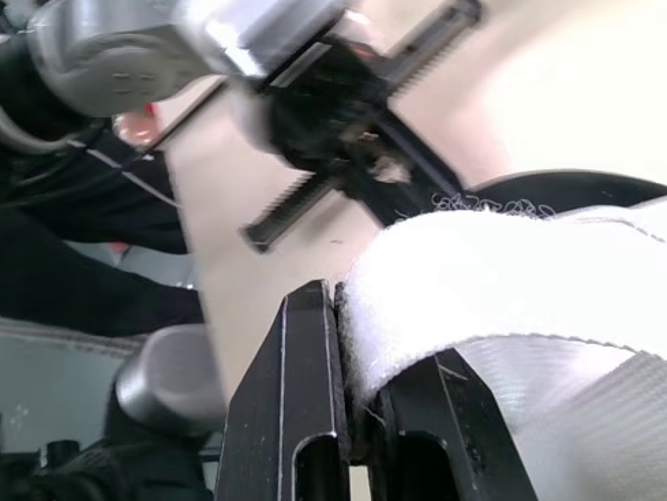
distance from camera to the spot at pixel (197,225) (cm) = 32.4
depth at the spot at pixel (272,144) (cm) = 21.1
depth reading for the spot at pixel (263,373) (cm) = 6.9
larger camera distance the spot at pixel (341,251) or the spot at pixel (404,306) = spot at pixel (341,251)
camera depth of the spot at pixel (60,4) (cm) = 22.6
